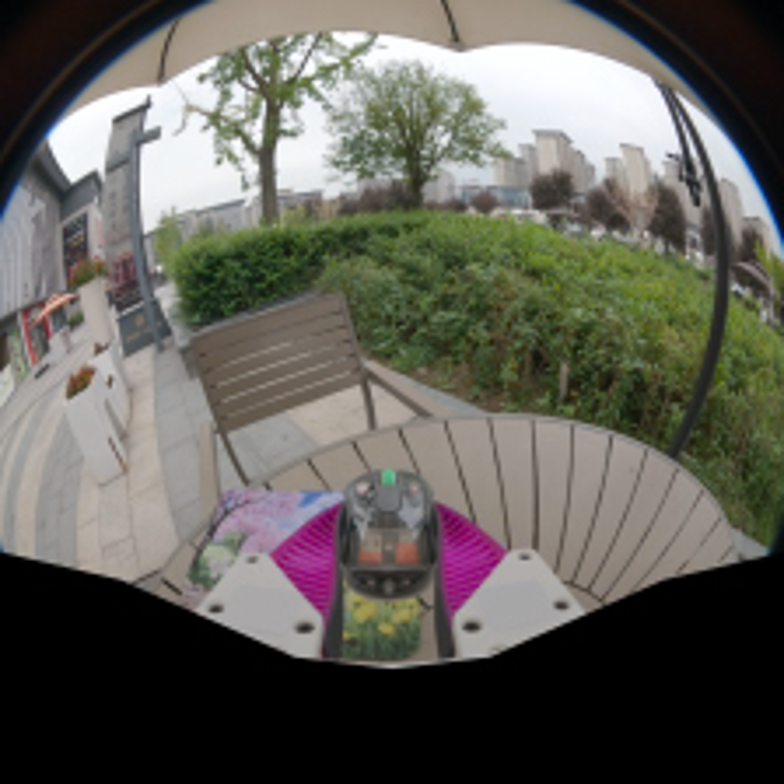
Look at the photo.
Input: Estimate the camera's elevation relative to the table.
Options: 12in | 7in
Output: 12in
